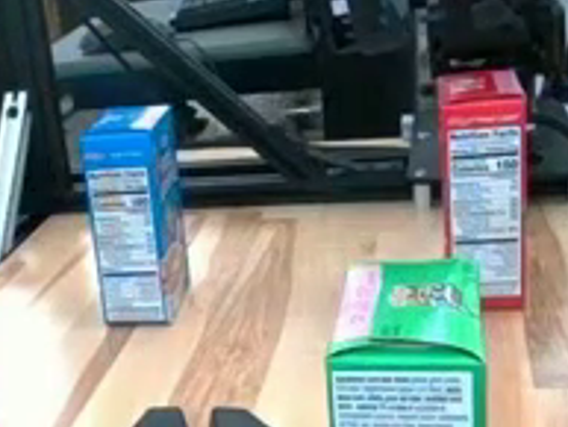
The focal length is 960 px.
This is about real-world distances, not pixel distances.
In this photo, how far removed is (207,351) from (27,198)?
32.7cm

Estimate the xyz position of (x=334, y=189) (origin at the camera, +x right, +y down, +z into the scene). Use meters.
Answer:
(0.035, -0.017, 0.766)

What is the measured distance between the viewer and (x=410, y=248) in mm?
654

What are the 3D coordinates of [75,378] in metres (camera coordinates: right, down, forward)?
(-0.117, 0.092, 0.517)

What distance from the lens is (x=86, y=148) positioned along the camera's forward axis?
0.54 meters

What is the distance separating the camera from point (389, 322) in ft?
0.91

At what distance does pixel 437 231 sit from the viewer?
67.9cm

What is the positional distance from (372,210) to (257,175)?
11.5cm

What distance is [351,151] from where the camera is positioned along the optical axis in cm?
83.1

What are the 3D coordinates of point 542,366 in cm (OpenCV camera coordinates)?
(12.3, 7.6, 49.3)

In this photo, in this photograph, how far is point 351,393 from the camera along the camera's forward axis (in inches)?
10.54

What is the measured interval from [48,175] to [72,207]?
35 mm

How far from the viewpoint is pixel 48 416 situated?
479mm

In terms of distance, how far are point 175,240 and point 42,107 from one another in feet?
0.84

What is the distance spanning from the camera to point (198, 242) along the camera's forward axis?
701 mm

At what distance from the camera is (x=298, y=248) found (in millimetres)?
671
